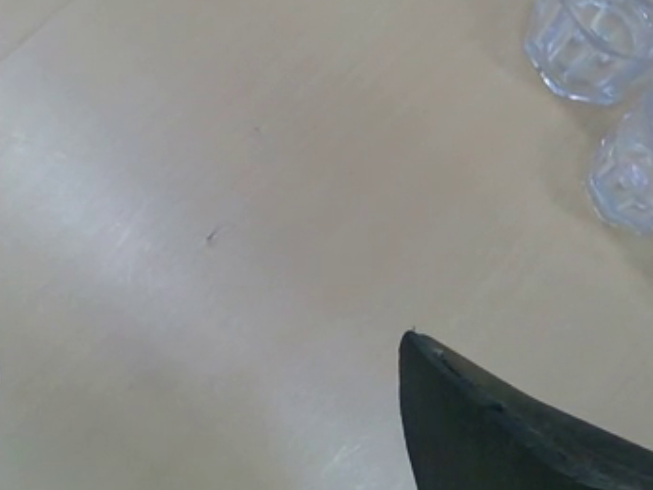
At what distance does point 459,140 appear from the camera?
1.205ft

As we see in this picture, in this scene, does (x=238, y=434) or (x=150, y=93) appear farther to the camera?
(x=150, y=93)

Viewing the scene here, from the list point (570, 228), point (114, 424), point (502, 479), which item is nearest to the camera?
point (502, 479)

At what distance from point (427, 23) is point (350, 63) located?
0.146ft

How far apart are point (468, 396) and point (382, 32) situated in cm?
29.4

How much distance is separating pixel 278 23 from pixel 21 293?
181mm

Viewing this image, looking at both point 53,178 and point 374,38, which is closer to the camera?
point 53,178

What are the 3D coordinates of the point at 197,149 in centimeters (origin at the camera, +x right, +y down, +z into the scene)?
(-6.2, -4.5, 35.1)

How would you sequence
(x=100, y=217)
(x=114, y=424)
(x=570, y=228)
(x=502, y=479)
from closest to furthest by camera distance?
(x=502, y=479) < (x=114, y=424) < (x=100, y=217) < (x=570, y=228)

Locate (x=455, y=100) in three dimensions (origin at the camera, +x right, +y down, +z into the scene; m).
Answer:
(0.061, -0.069, 0.372)

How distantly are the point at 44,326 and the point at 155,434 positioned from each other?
0.229 feet

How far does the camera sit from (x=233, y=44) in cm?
36.6

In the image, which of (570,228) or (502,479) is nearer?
(502,479)

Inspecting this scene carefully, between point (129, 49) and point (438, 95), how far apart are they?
0.500 ft

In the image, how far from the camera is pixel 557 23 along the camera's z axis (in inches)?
13.92

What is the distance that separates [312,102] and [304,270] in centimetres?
8.3

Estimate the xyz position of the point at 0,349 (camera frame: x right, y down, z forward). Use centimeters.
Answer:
(-14.6, 4.7, 31.7)

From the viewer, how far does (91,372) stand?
1.049ft

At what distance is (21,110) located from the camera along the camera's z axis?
34.6cm

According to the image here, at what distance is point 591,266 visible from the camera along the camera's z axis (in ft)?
1.18

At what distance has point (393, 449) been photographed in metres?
0.33

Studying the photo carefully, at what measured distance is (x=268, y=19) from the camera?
1.219 feet

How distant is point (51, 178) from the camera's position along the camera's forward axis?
1.113 feet
